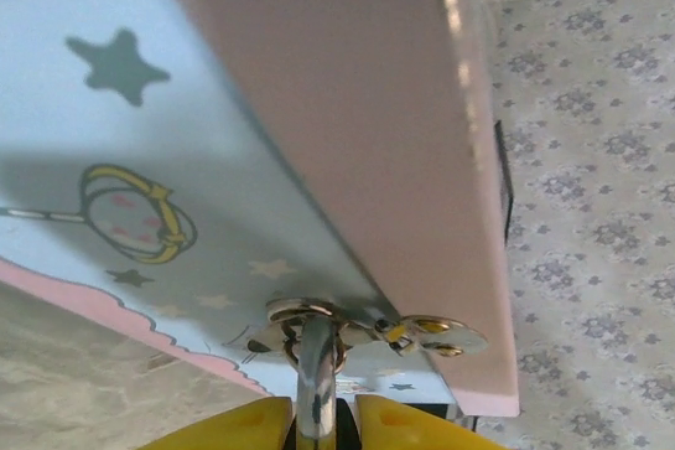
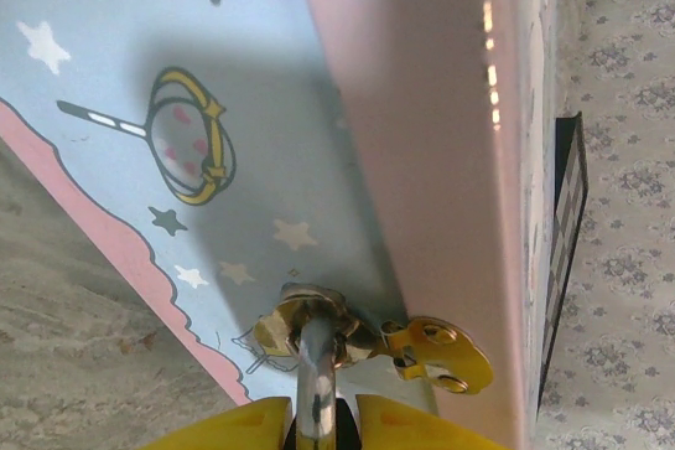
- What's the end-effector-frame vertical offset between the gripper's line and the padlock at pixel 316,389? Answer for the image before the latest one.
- up 23 mm
